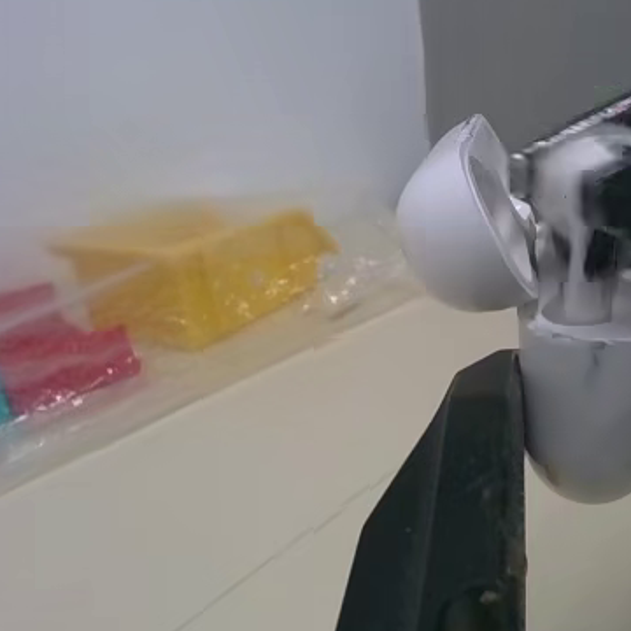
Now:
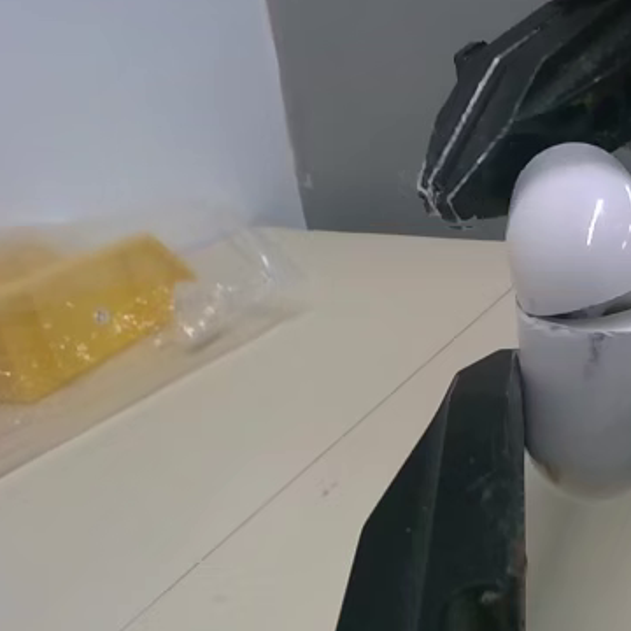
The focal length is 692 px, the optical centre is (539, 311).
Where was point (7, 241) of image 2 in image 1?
[184, 206]
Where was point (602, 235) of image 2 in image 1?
moved
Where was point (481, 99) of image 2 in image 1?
moved
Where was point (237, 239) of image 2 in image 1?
[378, 217]
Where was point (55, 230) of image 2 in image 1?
[222, 200]
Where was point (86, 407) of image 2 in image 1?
[242, 360]
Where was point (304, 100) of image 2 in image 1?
[444, 91]
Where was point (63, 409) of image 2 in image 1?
[223, 359]
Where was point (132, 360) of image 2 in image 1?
[281, 321]
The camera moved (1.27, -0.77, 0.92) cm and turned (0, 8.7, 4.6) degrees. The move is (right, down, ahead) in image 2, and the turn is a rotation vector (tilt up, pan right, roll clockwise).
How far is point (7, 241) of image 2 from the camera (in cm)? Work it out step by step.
Same point in image 1: (184, 206)
Lens distortion: too large to triangulate
Depth by eye ≈ 51.2 cm
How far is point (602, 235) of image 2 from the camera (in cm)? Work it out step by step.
Same point in image 1: it moved, so can't triangulate
Depth by eye ≈ 8.2 cm
